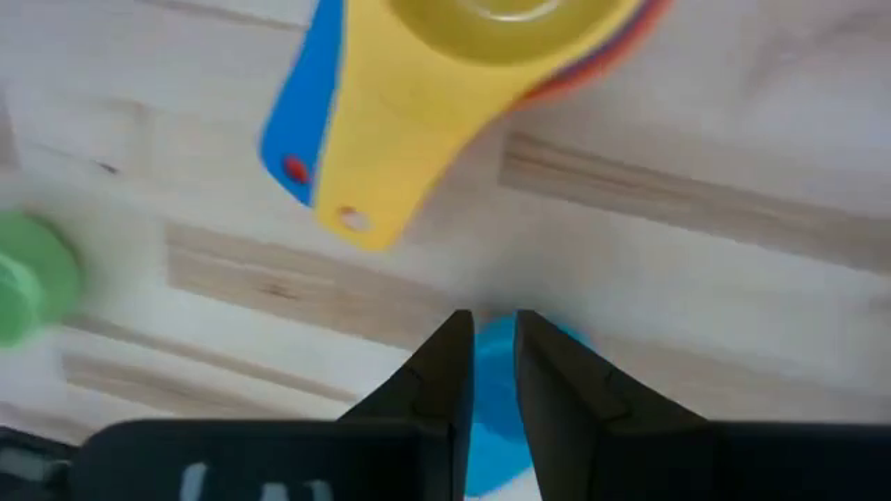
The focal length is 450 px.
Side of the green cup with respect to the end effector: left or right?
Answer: left
